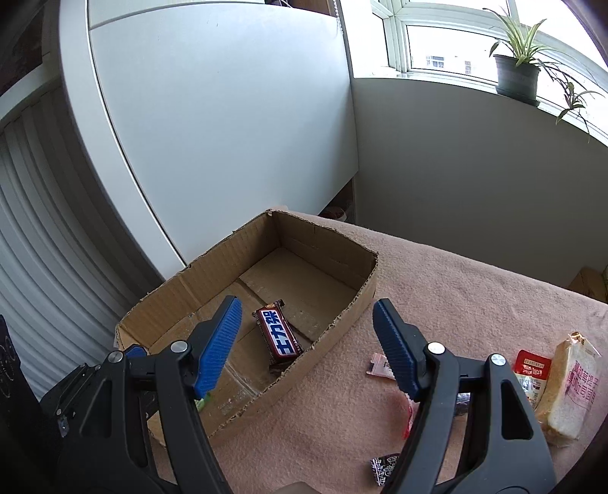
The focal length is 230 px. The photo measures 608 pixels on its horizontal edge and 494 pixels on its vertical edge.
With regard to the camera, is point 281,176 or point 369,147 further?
point 369,147

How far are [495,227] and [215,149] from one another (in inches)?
30.49

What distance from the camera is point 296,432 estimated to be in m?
0.150

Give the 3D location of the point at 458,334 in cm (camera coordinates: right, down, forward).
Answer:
(15.7, 9.7, 18.7)

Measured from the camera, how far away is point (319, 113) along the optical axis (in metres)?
0.488

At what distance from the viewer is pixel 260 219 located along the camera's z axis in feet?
0.961

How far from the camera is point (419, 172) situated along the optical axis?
62.6cm

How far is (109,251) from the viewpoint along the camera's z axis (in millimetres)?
296

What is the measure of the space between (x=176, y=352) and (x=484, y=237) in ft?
2.707

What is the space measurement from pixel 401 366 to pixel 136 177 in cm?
30.1

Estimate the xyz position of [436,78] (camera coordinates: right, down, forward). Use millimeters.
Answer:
(724, -888, 907)

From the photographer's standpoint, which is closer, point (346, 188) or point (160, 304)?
point (160, 304)

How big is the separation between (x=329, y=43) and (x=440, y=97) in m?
0.316

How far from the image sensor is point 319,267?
0.939ft

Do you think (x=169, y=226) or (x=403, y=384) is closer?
(x=403, y=384)

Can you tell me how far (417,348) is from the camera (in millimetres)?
73

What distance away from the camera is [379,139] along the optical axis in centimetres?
63.8

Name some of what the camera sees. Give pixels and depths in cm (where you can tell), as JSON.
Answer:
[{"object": "bagged bread slice", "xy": [570, 384]}, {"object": "cardboard box", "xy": [344, 314], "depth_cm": 17.1}, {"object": "white cabinet", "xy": [227, 125], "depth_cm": 30.7}, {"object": "chocolate bar", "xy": [279, 334], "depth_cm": 20.6}]
